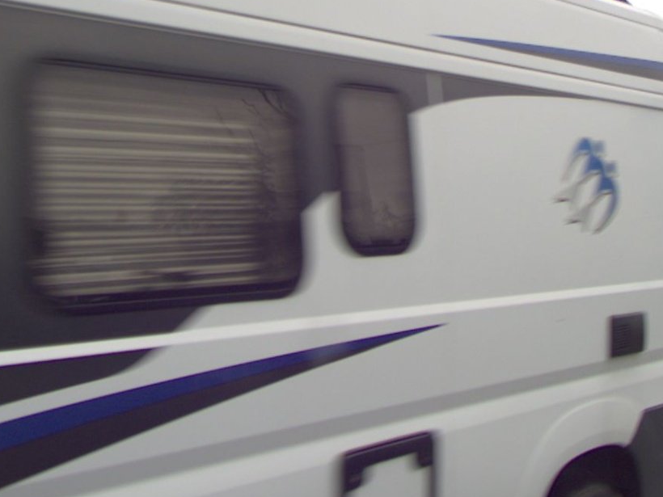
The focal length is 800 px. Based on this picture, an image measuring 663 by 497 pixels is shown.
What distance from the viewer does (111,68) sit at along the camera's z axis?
1.73 meters

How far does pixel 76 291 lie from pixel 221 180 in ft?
1.81

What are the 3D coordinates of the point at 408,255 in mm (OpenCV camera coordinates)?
(209, 18, 2164)

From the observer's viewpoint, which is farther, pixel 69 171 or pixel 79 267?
pixel 79 267

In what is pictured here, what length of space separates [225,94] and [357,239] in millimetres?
523

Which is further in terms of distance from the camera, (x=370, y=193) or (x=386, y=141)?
(x=386, y=141)

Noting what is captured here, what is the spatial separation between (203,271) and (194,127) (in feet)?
1.12

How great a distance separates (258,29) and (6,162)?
2.09ft

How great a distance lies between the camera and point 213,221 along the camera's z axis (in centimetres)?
202

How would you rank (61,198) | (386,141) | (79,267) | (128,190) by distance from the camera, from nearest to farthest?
1. (61,198)
2. (79,267)
3. (128,190)
4. (386,141)

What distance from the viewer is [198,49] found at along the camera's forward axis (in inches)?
71.4

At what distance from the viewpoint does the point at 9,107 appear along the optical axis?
1.58m

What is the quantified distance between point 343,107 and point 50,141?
91cm

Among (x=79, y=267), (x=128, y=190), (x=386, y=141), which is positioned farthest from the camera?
(x=386, y=141)

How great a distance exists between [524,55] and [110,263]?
5.20ft

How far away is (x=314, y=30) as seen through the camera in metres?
1.96

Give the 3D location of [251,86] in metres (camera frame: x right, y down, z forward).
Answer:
(-0.19, -0.37, 1.91)

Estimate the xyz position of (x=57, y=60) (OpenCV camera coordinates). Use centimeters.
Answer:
(-56, -37, 164)

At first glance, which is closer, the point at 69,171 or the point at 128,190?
the point at 69,171

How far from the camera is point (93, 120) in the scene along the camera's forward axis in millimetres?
1809

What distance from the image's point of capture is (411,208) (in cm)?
235

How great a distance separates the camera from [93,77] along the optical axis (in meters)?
1.80

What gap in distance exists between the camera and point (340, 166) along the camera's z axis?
2306mm
